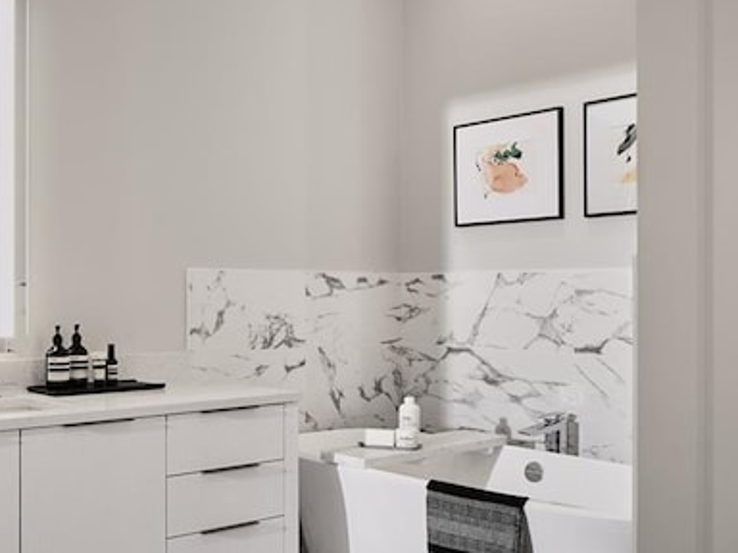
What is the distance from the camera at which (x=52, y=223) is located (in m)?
2.92

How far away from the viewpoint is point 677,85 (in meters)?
0.69

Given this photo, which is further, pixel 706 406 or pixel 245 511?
pixel 245 511

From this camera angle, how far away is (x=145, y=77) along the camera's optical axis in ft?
10.5

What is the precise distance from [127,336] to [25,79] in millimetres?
940

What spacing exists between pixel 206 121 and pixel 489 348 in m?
1.48

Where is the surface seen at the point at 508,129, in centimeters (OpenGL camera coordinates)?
(56, 60, -372)

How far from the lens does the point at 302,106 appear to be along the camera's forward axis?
374 cm

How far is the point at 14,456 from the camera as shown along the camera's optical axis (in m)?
2.19

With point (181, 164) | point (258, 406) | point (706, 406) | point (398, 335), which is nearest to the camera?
point (706, 406)

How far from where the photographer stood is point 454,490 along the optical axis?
104 inches

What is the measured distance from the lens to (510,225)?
12.1 feet

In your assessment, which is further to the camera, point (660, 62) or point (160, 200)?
point (160, 200)

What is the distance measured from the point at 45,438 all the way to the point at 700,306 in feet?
6.46

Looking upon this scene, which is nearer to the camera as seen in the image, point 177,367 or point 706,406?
point 706,406

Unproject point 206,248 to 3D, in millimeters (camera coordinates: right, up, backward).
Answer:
(-624, 107, -3364)

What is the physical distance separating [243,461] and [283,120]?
155 cm

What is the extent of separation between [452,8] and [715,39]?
344 cm

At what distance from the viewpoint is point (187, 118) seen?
131 inches

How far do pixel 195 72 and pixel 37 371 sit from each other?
50.5 inches

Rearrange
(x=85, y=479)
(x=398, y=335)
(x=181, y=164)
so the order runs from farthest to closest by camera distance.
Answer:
(x=398, y=335)
(x=181, y=164)
(x=85, y=479)

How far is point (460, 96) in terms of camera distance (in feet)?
12.8

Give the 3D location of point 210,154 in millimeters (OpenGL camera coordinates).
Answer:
(-613, 472, -3395)
